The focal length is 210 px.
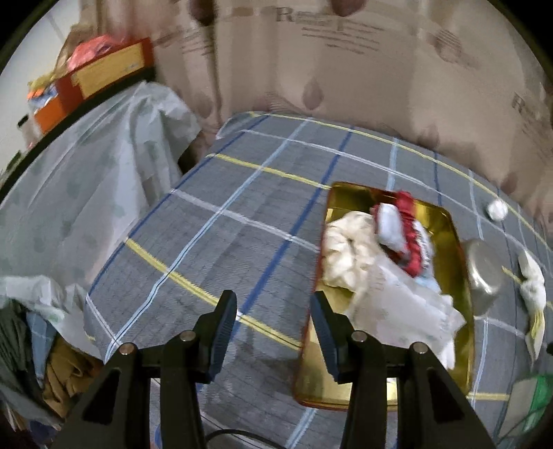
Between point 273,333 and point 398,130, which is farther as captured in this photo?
point 398,130

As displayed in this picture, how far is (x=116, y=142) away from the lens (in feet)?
1.567

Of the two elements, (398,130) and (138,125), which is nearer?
(398,130)

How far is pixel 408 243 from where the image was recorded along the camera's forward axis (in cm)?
16.5

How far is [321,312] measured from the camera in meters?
0.097

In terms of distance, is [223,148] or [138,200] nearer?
[223,148]

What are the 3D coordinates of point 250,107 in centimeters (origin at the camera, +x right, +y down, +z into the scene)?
(-5.9, -34.7, 48.7)

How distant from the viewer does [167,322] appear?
193mm

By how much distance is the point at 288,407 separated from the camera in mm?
145

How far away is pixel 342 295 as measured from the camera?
0.674ft

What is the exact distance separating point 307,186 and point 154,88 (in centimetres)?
65.8

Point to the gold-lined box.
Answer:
(346, 389)

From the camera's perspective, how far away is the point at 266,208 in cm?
28.2

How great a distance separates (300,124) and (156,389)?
1.728ft

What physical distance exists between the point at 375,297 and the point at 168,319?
20.2 cm

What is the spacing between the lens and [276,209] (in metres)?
0.281

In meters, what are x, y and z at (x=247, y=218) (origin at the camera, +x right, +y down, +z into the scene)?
(-0.033, -0.025, 0.273)
